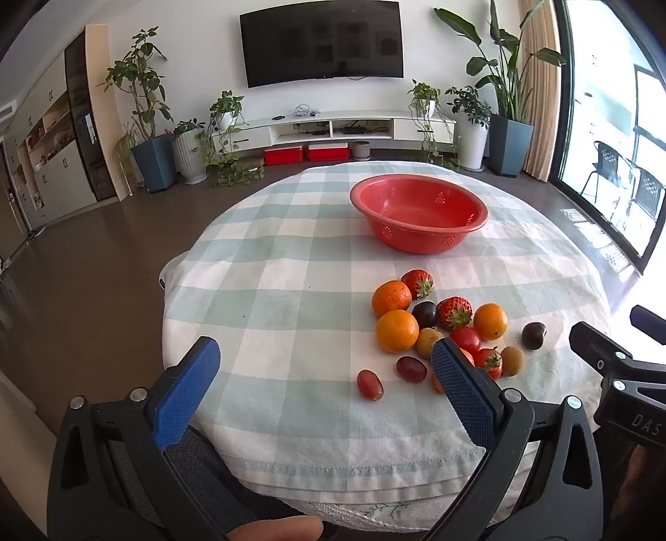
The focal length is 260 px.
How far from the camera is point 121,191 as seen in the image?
7.148 ft

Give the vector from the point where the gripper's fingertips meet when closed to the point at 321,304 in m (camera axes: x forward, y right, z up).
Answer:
(0.139, -0.003, -0.006)

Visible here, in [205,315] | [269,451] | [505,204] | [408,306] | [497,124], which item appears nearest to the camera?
[269,451]

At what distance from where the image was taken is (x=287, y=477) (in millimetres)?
134

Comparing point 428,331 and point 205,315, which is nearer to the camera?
point 428,331

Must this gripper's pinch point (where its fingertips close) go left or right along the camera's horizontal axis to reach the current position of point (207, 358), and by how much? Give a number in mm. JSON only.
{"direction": "left", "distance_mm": 49}

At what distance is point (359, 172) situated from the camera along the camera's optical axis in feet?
1.869

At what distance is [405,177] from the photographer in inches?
15.79

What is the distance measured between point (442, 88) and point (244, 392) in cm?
252.0

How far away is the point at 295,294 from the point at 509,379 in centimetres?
24.1

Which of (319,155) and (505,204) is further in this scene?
(319,155)

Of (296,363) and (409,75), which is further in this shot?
(409,75)

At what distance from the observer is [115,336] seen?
0.861 metres

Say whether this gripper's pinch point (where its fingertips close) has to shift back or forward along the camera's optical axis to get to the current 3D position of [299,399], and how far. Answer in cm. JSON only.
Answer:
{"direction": "forward", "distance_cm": 5.8}

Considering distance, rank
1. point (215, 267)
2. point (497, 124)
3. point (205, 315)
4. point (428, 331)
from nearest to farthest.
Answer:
point (428, 331), point (205, 315), point (215, 267), point (497, 124)

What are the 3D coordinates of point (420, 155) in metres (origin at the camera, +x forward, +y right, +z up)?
(2.063, 0.866, 1.005)

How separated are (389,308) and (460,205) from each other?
0.781 feet

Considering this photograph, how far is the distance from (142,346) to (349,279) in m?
1.001

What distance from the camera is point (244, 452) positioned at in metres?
0.148

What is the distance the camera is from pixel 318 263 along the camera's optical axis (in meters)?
0.322

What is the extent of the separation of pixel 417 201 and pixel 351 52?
2.034 m

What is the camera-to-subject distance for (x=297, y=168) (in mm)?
2038

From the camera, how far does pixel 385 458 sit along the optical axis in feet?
0.464

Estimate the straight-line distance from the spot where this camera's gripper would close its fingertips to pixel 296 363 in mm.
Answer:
104

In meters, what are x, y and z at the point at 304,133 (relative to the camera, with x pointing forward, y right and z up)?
(2.095, -0.182, 1.198)

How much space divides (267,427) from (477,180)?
2.127 feet

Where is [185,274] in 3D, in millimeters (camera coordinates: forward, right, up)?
(315, -191, -11)
